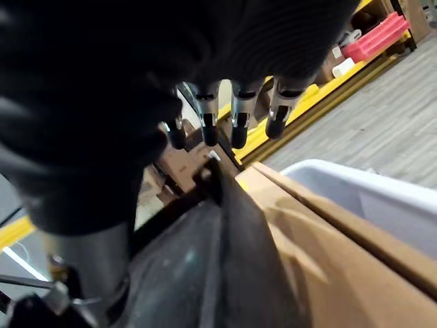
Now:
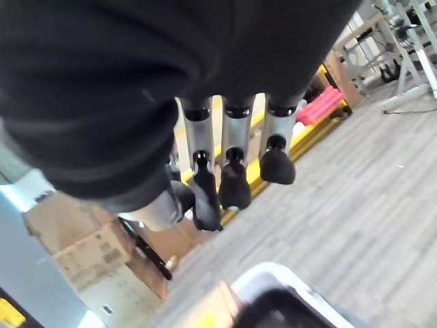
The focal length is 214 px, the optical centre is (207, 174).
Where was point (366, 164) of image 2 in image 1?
[424, 103]
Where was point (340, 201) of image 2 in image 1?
[386, 143]
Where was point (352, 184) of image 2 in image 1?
[404, 125]
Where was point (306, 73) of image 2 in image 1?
on the gripper
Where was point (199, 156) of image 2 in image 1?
moved
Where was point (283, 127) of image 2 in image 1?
moved
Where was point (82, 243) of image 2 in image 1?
hidden
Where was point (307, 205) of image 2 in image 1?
[345, 148]
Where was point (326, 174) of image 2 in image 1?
[373, 116]
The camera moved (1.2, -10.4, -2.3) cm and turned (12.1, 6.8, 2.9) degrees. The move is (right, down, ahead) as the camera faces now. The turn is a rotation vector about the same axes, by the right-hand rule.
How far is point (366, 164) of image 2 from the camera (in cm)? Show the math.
Match in image 1: (424, 103)
Lens distortion: small
Without the rotation = (424, 103) rotated by (-12.1, -6.8, -2.9) degrees = (367, 146)
Disparity in y = 146 − 164 = -18 px
Pixels from centre = 146 − 174 = -28 px
Depth = (focal length × move down − pixels from centre × move ahead) / disparity = (214 × (-10.4) − (-28) × (-2.3)) / (-18) = (-2225.6 − 64.4) / (-18) = -2290 / (-18) = 127.2 cm
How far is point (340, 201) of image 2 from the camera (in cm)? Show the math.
Match in image 1: (386, 143)
Lens distortion: small
Without the rotation = (386, 143) rotated by (-12.1, -6.8, -2.9) degrees = (344, 182)
Disparity in y = 182 − 201 = -19 px
Pixels from centre = 182 − 174 = 8 px
Depth = (focal length × move down − pixels from centre × move ahead) / disparity = (214 × (-10.4) − 8 × (-2.3)) / (-19) = (-2225.6 − (-18.4)) / (-19) = -2207.2 / (-19) = 116.2 cm
